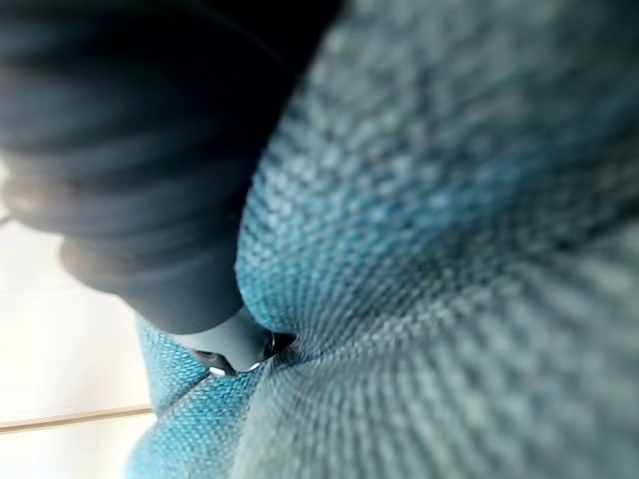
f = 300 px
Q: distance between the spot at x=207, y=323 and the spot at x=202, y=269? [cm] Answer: They're about 1.8 cm apart.
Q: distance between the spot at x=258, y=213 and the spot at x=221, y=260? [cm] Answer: They're about 1.5 cm apart.
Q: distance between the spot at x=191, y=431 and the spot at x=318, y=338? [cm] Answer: They're about 5.7 cm apart.
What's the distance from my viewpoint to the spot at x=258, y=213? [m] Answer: About 0.057 m from the camera.
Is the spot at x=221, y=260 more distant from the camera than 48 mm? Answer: yes
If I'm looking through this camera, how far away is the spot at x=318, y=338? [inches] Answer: 2.7 in or so.
